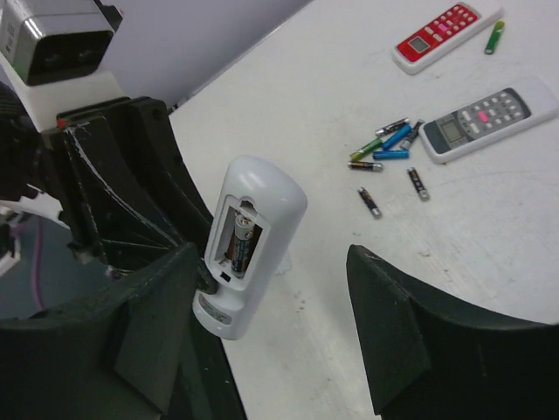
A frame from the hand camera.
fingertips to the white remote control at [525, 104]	368 millimetres
